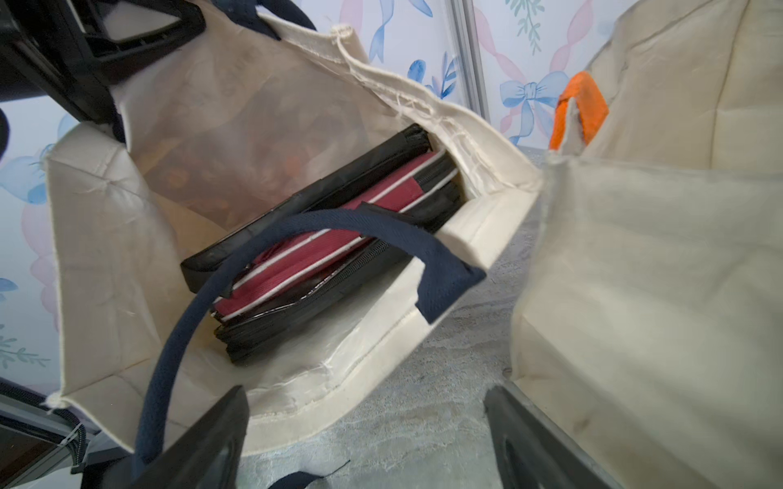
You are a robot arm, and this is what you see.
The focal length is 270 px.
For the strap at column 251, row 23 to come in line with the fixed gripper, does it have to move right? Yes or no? yes
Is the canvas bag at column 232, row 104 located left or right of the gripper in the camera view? left
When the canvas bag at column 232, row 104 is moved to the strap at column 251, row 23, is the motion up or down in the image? up
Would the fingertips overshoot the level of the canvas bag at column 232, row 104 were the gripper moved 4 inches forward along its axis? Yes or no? no
